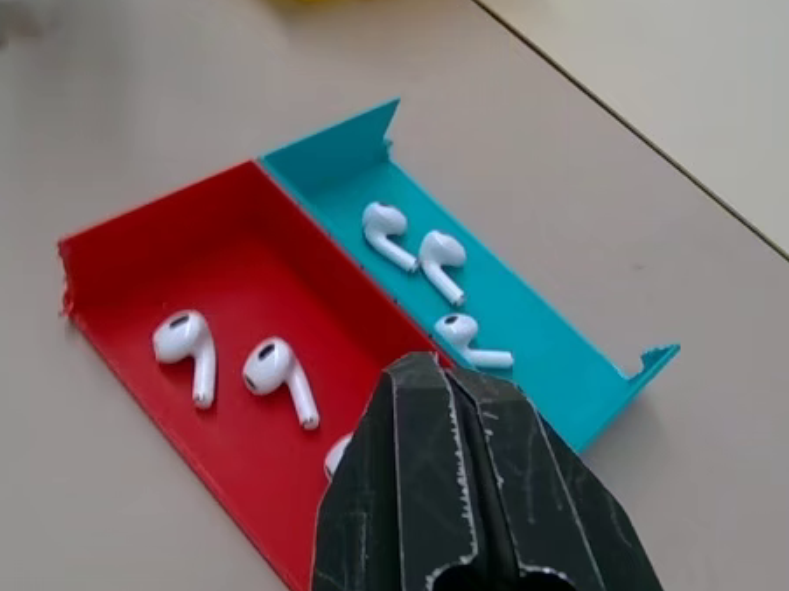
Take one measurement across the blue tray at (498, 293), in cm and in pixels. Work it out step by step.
True span ≈ 14.9 cm
Endpoints: (317, 135), (624, 403)
Apparent span = √((624 - 317)² + (403 - 135)²) = 408 px
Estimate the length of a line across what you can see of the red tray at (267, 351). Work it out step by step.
True span ≈ 7.8 cm
Endpoints: (166, 435), (363, 273)
Apparent span = √((363 - 166)² + (435 - 273)²) = 255 px
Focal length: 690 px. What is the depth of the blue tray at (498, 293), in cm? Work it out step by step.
Distance from the camera = focal length · true span / apparent span = 690 · 14.9 / 408 = 25.2 cm
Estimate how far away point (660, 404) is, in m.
0.26
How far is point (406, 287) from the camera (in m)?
0.26
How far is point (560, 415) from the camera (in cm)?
23.9
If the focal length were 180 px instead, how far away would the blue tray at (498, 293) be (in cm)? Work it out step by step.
Distance from the camera = focal length · true span / apparent span = 180 · 14.9 / 408 = 6.6 cm
